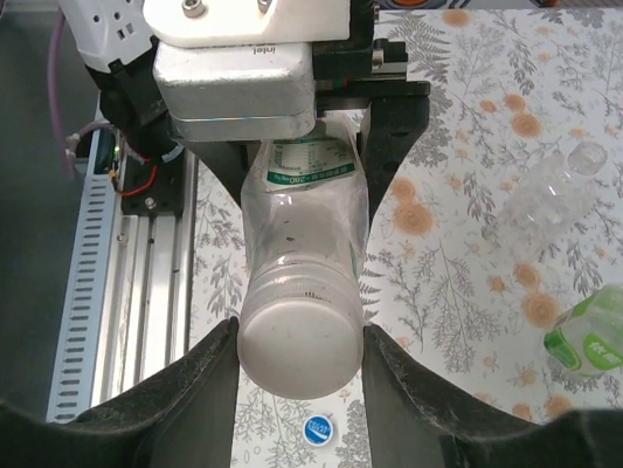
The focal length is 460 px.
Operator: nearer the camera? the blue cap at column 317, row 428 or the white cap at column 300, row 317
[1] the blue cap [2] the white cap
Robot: 2
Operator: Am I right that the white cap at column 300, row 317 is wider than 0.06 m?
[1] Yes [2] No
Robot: 2
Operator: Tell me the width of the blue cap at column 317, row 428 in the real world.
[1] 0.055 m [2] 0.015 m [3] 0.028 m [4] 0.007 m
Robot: 3
